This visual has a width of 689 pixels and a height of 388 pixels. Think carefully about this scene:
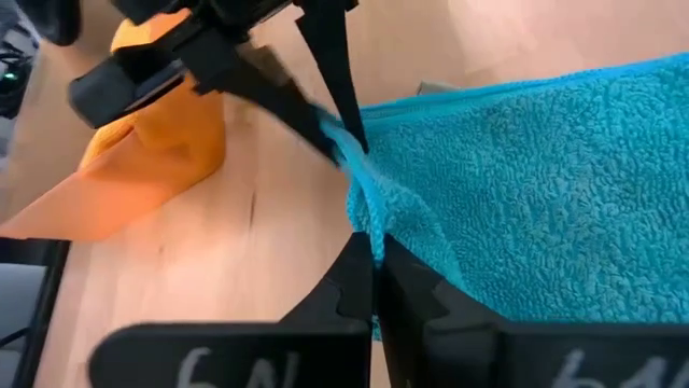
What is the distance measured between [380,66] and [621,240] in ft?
0.490

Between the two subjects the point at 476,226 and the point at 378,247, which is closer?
the point at 378,247

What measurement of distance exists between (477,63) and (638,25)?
65 millimetres

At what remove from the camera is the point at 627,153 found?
0.133m

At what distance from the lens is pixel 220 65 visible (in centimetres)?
14.5

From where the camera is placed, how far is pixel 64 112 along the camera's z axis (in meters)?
0.319

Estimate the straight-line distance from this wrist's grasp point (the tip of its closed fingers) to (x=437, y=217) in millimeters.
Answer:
61

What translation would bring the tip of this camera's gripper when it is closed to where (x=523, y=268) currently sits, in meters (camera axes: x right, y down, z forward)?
(0.060, 0.011, 0.028)

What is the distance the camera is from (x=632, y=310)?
11.8 cm

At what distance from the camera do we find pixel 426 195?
16.8cm

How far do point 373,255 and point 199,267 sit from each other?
0.174m

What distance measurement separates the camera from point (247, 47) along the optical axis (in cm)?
15.9

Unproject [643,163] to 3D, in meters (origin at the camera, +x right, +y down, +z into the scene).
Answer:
(0.111, -0.012, 0.129)

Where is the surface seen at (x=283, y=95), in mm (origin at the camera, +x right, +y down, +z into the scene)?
(-28, -46, 160)

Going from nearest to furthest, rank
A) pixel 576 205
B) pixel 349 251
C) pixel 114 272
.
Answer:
pixel 349 251, pixel 576 205, pixel 114 272

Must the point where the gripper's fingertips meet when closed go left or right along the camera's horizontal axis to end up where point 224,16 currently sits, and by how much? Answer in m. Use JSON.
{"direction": "left", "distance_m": 0.060}

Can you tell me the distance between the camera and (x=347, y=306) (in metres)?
0.065

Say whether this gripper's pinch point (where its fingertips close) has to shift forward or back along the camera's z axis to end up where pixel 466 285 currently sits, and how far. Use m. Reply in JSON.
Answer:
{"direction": "forward", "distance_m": 0.037}

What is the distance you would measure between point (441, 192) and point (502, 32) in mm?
90

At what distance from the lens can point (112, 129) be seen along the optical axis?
198mm

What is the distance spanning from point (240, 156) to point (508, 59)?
17.5 cm

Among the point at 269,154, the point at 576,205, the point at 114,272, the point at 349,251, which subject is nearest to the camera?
the point at 349,251

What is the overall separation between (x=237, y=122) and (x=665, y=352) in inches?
10.28

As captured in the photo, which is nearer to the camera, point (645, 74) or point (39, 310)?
point (645, 74)

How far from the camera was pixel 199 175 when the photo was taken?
0.251m

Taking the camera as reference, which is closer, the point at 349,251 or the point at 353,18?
the point at 349,251

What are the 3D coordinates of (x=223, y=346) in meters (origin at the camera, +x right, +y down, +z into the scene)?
(-0.013, 0.016, 0.038)
